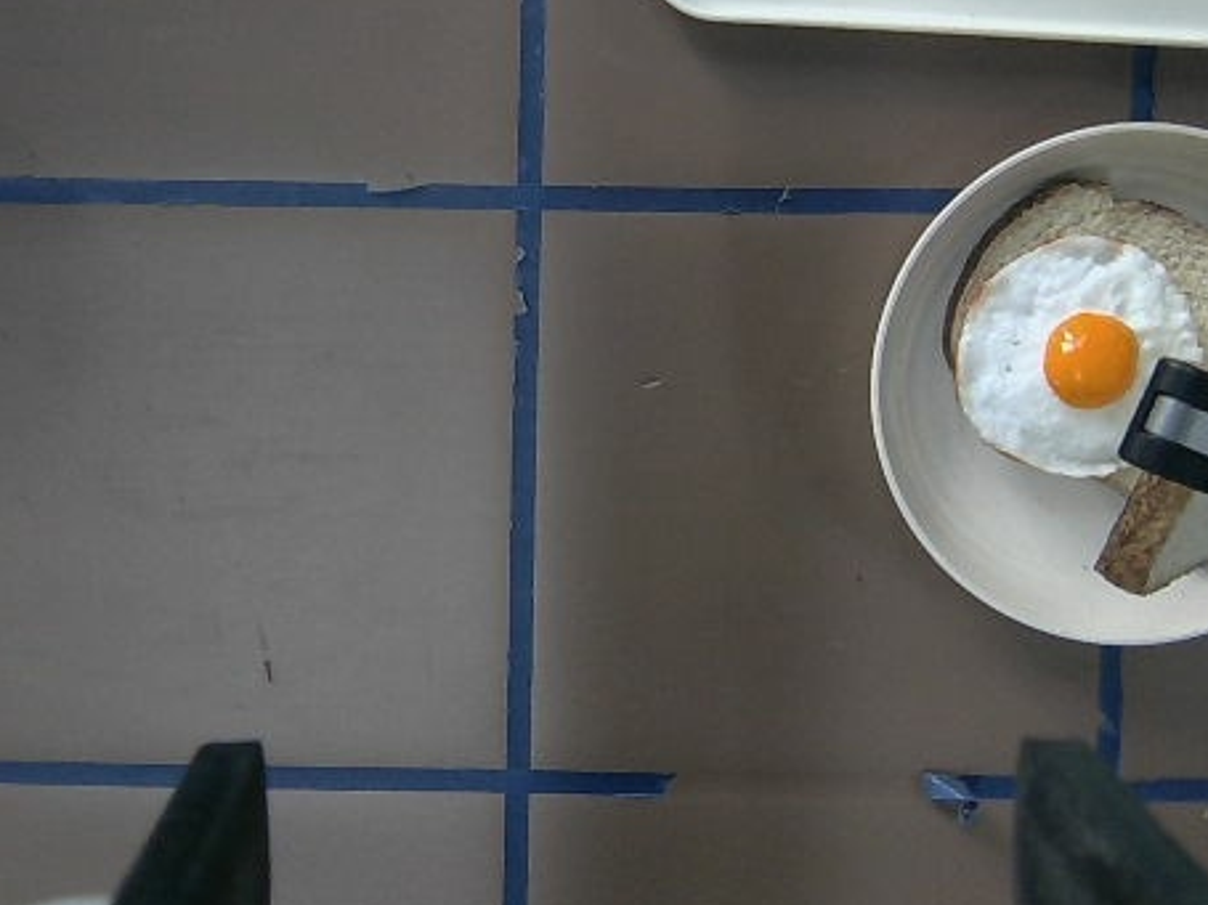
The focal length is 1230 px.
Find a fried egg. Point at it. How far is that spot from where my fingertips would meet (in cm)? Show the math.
Where the fingertips would meet: pixel (630, 772), depth ≈ 16.0 cm
Fried egg: pixel (1068, 327), depth ≈ 45.9 cm
Ahead = object depth − fingertip depth = 45.9 − 16.0 = 29.9 cm
Right of the fingertips ≈ 18.6 cm
Down from the fingertips ≈ -5.9 cm
Straight-line distance = √(ahead² + right² + down²) = √(29.9² + 18.6² + (-5.9)²) = 35.7 cm
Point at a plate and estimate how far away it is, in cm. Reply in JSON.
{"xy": [1015, 532], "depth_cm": 49.0}
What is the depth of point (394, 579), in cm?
50.0
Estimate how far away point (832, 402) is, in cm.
49.3
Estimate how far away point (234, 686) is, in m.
0.503
